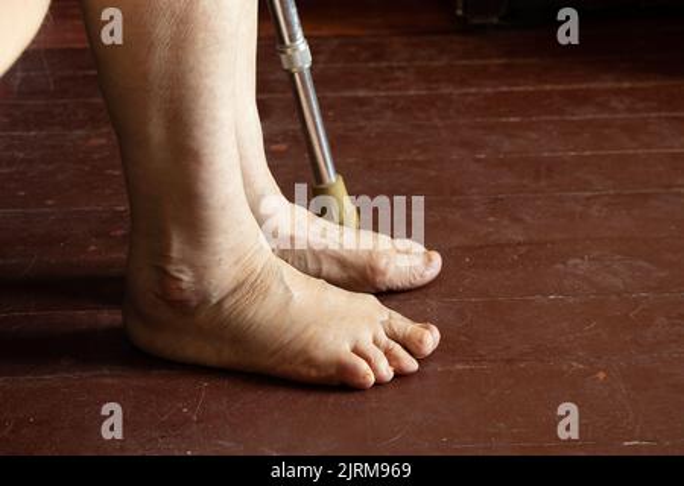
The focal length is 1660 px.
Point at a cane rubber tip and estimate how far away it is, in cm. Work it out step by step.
Pixel: (339, 202)
Endpoints: (326, 184), (353, 227)
Size in the image = sqrt((353 - 326)^2 + (227 - 184)^2) = 51 px
Real size ≈ 4.3 cm
Depth = focal length * real size / size in the image = 1660 * 4.3 / 51 = 140.0 cm
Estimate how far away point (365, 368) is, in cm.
120.7
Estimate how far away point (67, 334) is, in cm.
130.0
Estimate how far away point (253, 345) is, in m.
1.23
